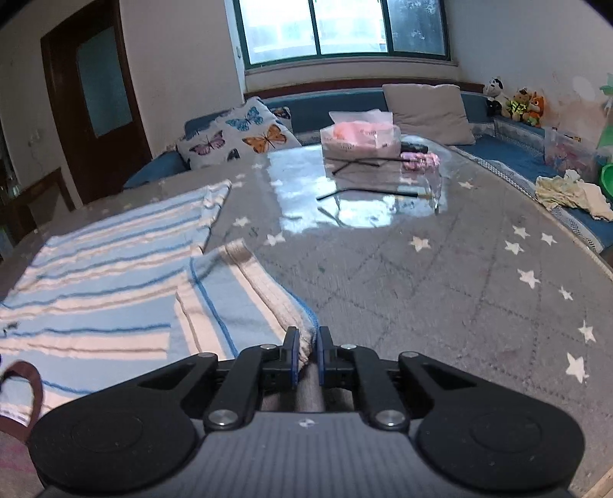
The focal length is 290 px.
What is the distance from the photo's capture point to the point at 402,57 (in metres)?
2.04

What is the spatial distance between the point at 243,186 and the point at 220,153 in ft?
3.80

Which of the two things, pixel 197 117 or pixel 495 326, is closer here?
pixel 495 326

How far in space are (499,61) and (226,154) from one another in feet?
7.39

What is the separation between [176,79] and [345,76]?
142.1 cm

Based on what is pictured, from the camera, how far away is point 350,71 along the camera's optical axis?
6.809ft

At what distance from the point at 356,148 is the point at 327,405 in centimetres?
40.7

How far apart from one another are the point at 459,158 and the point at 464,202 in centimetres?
19.4

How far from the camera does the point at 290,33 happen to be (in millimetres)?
1958

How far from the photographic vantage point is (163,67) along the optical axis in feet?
4.83

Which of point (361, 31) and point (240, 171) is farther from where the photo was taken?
point (361, 31)

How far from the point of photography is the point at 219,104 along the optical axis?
173.2cm

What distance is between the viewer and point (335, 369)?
0.09m

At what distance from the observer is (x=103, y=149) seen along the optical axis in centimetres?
188.9

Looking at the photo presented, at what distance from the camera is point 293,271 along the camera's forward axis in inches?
9.69

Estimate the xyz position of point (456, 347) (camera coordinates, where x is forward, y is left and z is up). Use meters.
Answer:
(0.161, -0.097, -0.053)

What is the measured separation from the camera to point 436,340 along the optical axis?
0.17 metres

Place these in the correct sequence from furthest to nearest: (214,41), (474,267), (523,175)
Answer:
(214,41), (523,175), (474,267)

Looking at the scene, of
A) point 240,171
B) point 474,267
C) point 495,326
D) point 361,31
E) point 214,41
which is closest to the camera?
point 495,326

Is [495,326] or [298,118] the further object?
[298,118]

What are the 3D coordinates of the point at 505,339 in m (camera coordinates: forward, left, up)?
(0.155, -0.136, -0.051)

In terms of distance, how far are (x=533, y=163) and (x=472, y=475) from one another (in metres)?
1.87

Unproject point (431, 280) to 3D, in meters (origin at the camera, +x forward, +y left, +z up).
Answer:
(0.213, -0.101, -0.012)
